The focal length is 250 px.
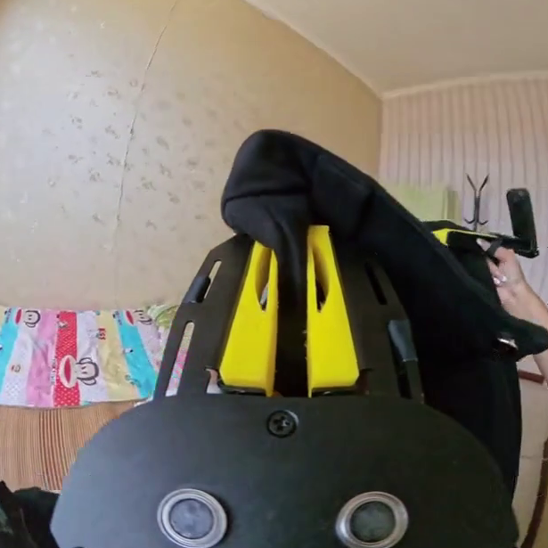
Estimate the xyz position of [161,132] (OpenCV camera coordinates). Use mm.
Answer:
(-694, -813, 1269)

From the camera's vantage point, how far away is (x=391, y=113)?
2400 mm

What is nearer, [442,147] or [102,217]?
[102,217]

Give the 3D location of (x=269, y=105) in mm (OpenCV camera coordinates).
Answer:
(-53, -1259, 1625)

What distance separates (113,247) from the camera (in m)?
1.32

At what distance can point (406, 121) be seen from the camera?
228.7 cm

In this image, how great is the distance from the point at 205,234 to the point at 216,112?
826mm

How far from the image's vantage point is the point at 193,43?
1149mm

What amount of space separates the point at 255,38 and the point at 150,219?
5.100ft

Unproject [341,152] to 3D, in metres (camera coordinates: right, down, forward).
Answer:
(0.659, -1.168, 2.204)

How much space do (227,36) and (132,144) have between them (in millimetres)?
1046

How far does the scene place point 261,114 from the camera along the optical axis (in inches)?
63.66

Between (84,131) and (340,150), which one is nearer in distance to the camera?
(84,131)

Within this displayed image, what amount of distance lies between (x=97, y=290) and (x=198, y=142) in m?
1.11

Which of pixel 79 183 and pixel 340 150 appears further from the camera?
pixel 340 150

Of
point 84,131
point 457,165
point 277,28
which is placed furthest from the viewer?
point 457,165

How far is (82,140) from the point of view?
1.02 metres

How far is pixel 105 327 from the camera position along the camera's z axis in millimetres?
1216

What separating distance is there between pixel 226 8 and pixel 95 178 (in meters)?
1.54

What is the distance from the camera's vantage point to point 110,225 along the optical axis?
127.1 cm

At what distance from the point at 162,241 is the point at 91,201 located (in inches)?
19.59

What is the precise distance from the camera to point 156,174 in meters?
1.34

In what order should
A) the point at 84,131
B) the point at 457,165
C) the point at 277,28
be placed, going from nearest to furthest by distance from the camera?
1. the point at 84,131
2. the point at 277,28
3. the point at 457,165
